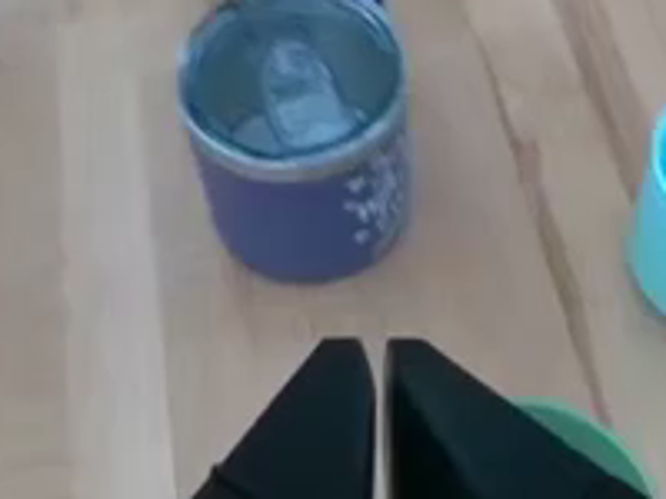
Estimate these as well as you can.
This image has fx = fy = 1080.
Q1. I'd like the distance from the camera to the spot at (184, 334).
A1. Somewhere near 20.2 in.

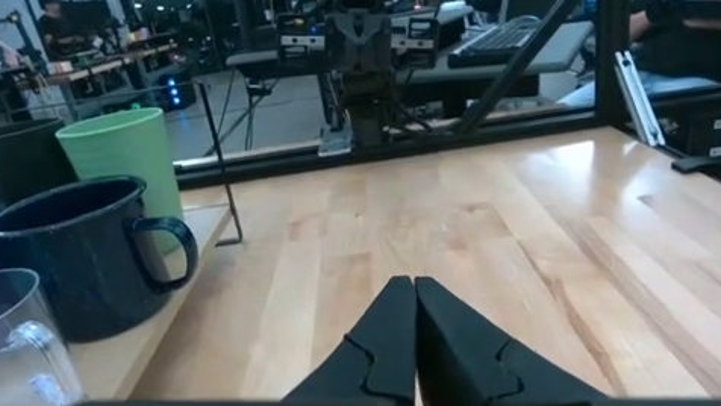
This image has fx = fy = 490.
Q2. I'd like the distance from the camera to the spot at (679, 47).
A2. Somewhere near 33.0 in.

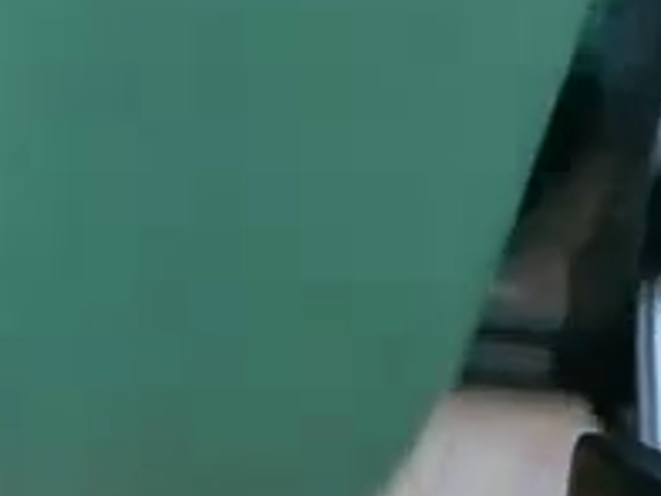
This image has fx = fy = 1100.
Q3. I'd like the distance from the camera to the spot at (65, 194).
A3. Somewhere near 3.4 in.

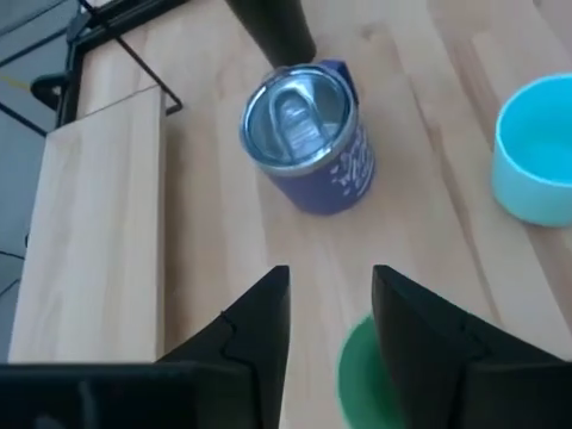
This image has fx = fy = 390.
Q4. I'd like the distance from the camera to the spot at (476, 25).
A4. Somewhere near 15.9 in.

